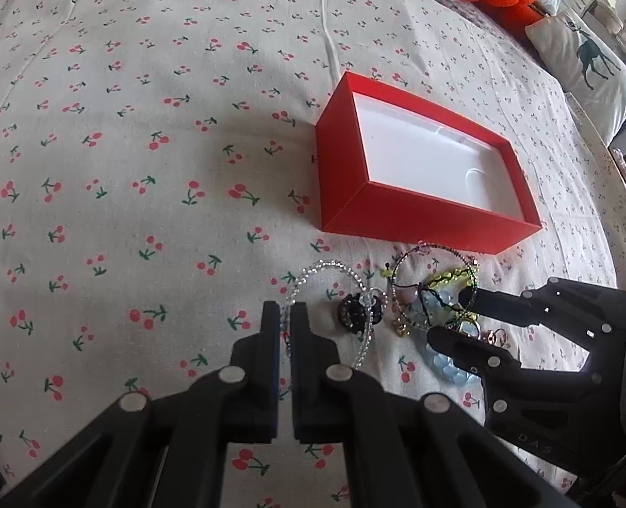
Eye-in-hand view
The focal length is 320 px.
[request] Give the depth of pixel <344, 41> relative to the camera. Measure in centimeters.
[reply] about 28.3 centimeters
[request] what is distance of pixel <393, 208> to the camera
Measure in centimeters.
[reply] about 17.3 centimeters
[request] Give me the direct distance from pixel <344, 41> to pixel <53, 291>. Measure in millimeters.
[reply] about 341 millimeters
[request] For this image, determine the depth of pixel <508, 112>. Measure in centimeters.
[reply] about 39.0 centimeters
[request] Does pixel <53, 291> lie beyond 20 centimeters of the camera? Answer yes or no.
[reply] no
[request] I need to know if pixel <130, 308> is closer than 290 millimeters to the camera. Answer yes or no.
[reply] yes
